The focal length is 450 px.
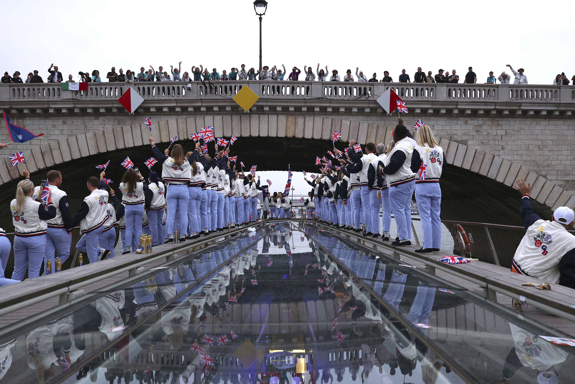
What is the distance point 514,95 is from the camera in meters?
20.6

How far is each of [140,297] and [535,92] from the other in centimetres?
2126

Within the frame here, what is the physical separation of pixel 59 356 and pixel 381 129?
20.0m

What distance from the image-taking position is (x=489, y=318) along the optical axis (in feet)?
11.1

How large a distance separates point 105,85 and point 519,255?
20048 mm

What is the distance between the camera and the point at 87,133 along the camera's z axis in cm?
2124

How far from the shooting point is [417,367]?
2476mm

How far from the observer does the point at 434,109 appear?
20768 millimetres

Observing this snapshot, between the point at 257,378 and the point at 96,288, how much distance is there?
10.2ft

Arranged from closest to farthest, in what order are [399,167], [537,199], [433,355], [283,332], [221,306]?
[433,355], [283,332], [221,306], [399,167], [537,199]

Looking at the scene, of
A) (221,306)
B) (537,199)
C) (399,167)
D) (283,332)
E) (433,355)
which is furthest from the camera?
(537,199)

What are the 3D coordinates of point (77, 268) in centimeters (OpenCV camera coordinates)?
(-256, 93, 554)

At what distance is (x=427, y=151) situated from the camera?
754cm

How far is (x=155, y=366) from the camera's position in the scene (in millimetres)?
2540

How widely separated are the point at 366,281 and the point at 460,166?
1732cm

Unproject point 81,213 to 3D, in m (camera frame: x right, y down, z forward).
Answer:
(-3.70, 0.39, 8.20)

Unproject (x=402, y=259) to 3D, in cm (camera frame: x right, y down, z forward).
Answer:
(187, 109, 739)

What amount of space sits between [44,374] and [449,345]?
233 centimetres

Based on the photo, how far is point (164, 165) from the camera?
10.1 metres

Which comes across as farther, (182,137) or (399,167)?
(182,137)

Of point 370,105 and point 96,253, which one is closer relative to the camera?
point 96,253

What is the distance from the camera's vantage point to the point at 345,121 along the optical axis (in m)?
21.6
